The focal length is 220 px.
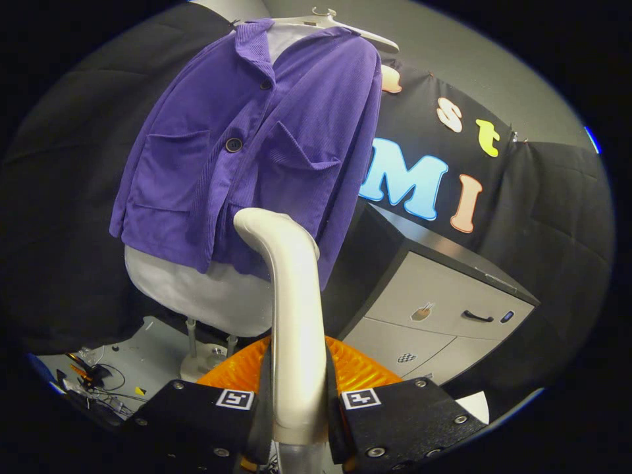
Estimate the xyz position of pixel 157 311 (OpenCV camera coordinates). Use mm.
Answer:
(-917, 492, 939)

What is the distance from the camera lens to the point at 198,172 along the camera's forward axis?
0.823 feet

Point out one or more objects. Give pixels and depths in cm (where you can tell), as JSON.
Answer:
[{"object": "grey cabinet", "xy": [444, 303], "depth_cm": 30.3}, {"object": "garment steamer", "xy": [291, 316], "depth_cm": 11.2}, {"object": "purple jacket", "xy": [252, 151], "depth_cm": 23.9}, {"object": "pale hanger", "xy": [358, 29]}, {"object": "smooth grey mannequin torso", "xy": [193, 290], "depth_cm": 28.7}]

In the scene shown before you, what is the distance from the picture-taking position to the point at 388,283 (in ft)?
0.976

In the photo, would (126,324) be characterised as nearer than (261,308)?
No

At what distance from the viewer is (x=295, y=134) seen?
25.3cm

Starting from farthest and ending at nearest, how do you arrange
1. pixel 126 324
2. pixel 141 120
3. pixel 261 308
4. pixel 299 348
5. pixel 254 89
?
pixel 126 324 > pixel 141 120 > pixel 261 308 > pixel 254 89 > pixel 299 348

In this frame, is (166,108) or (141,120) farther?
(141,120)

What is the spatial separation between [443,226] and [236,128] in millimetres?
893

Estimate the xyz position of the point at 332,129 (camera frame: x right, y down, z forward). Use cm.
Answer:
(2.6, -17.3, 26.7)

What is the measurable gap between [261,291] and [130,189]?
0.990ft

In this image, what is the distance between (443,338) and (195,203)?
513mm

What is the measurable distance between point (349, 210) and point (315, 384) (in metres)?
0.261

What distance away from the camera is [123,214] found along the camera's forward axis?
0.267 metres

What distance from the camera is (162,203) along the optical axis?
0.828 feet

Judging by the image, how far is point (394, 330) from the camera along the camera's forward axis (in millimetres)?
330

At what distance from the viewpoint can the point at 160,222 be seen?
0.256 metres

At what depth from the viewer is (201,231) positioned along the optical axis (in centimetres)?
23.3
